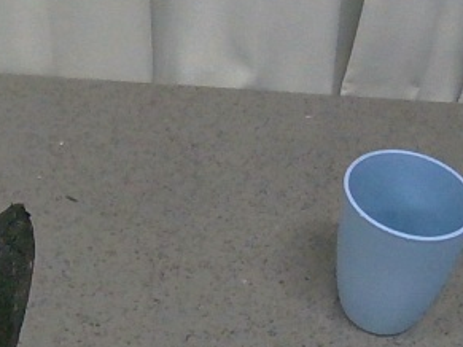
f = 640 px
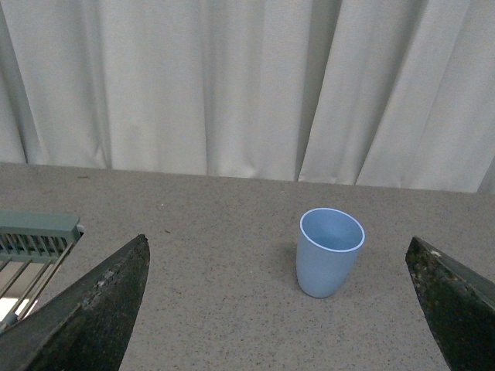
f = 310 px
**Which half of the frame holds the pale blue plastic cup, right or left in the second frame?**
Right.

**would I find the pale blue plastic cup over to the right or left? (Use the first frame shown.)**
Right.

